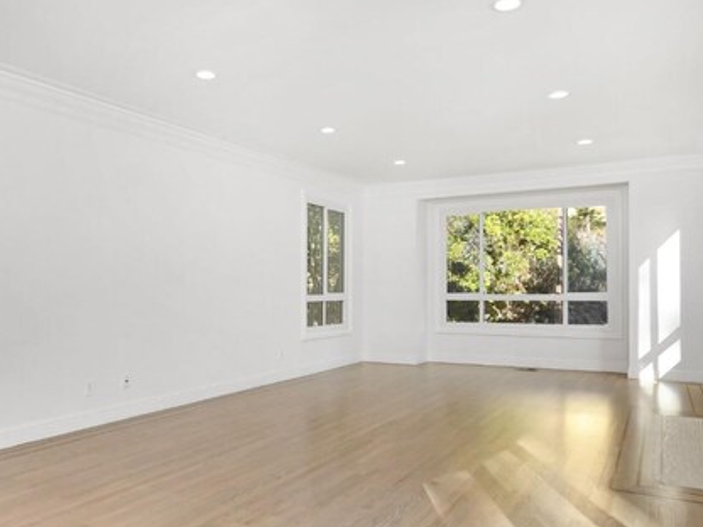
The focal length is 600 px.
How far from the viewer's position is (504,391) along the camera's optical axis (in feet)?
21.7

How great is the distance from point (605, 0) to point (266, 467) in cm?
337

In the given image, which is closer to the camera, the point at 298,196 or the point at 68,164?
the point at 68,164

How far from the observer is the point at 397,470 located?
3.80m

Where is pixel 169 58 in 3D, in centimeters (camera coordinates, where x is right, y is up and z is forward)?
(-123, 139, 401)

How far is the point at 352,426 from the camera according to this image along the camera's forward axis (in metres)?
4.97

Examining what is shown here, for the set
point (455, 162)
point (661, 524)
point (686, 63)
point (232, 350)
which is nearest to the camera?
point (661, 524)

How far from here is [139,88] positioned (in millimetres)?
4612

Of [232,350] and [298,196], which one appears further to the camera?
[298,196]

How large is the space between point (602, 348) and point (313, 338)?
3837 millimetres

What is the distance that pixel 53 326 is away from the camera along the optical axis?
4.50 metres

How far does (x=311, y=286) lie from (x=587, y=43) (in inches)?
191

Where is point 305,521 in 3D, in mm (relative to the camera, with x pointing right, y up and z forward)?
(-234, -1280, 2963)

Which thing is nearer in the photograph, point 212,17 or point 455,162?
point 212,17

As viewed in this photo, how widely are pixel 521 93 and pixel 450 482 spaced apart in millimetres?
3063

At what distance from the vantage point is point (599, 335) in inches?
323

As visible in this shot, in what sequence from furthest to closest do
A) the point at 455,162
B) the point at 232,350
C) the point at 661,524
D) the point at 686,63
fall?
the point at 455,162
the point at 232,350
the point at 686,63
the point at 661,524

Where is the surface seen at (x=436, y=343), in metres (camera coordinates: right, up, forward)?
(1.28, -1.22, 9.19)

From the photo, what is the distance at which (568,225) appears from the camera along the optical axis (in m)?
8.40

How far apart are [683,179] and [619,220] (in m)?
0.95

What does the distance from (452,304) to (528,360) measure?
1356 mm

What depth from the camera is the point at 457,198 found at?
8954mm

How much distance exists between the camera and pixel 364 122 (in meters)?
5.69
